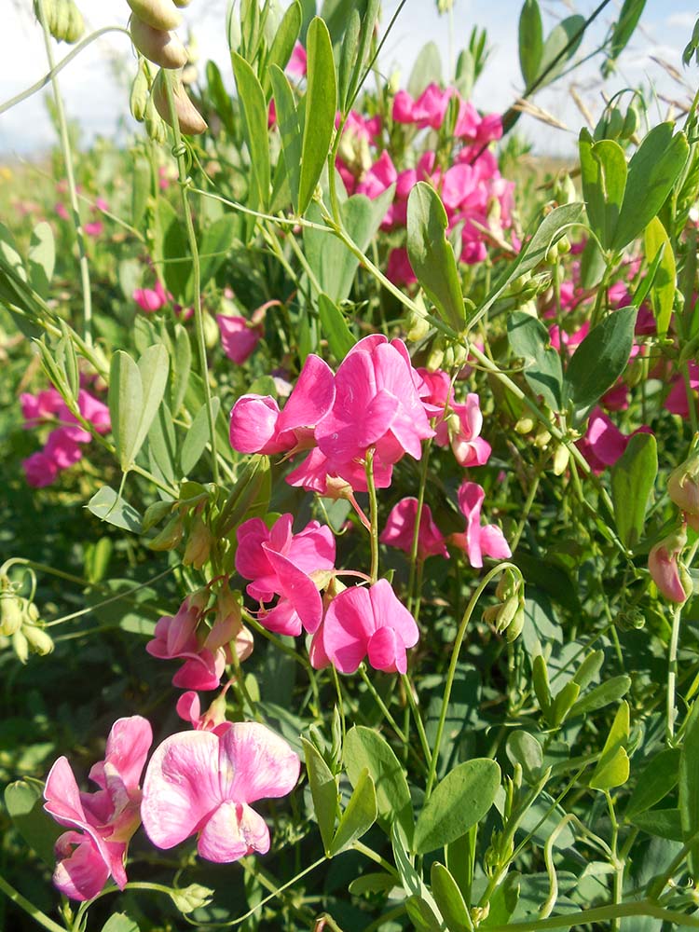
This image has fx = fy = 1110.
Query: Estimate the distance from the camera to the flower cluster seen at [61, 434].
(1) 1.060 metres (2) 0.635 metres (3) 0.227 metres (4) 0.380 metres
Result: 4
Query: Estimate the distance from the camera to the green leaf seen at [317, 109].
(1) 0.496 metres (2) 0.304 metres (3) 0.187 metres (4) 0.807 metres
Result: 3
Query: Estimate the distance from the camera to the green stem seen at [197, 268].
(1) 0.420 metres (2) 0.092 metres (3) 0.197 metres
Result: 3
